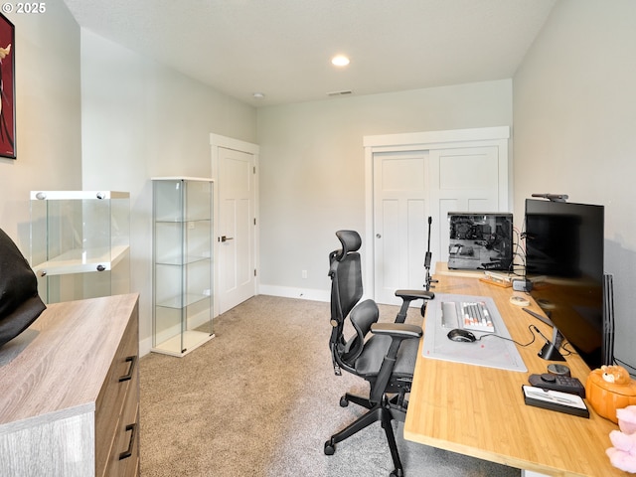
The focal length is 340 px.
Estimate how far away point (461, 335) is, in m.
1.376
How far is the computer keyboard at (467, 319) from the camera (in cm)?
165.1
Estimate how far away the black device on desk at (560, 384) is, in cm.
102.3
